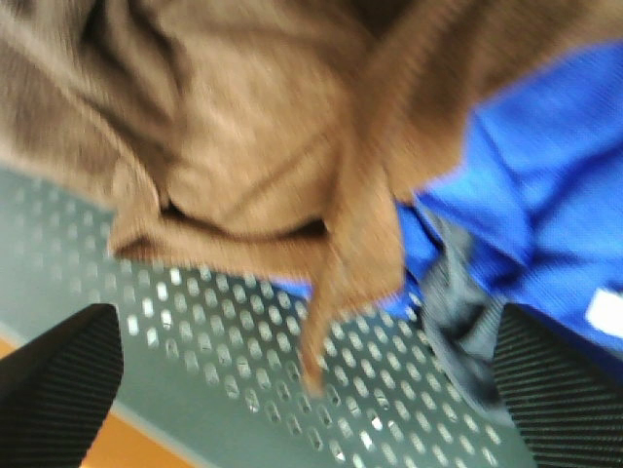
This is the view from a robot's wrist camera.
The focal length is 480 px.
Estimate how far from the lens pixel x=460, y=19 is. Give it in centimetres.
Looks like 15 centimetres.
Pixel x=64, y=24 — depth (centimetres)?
About 16 centimetres from the camera.
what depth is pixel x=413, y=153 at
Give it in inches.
The camera is 7 inches from pixel x=413, y=153.
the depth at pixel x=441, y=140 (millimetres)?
Roughly 165 millimetres.
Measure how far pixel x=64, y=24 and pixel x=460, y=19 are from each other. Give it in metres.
I'd say 0.12 metres.
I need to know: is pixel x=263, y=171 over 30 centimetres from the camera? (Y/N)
N
